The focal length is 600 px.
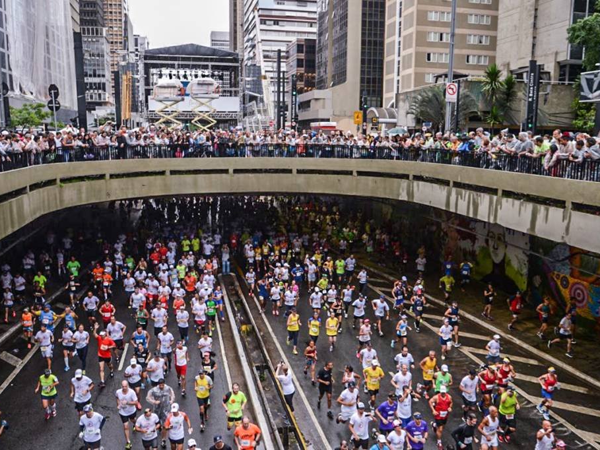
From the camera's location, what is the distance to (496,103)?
41.6 meters

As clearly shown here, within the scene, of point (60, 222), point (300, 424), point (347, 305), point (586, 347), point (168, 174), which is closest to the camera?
point (300, 424)

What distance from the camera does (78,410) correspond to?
14.5 metres

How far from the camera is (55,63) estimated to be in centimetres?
5887

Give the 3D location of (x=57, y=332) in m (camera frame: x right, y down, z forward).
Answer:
(-8.44, 3.74, 21.07)

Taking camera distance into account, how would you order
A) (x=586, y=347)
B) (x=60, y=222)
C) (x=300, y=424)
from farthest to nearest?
(x=60, y=222), (x=586, y=347), (x=300, y=424)

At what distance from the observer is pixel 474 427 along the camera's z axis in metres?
13.3

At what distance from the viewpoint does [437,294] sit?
2590cm

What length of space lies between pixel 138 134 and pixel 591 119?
27.6 metres

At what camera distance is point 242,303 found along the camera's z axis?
2462 centimetres

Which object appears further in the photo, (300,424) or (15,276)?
(15,276)

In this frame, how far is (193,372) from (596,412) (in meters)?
11.0

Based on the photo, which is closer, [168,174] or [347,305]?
[347,305]

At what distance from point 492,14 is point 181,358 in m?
56.3

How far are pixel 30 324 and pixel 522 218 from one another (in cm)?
1615

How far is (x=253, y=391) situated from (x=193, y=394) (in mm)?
1609

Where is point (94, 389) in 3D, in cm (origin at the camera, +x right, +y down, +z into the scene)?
(-557, 446, 1635)

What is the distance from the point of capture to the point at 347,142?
29397 mm

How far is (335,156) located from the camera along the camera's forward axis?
2940 centimetres

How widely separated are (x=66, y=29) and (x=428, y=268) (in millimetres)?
52136

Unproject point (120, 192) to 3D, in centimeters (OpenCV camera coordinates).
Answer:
(-807, -144, 2714)

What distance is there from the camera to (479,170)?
21552 millimetres
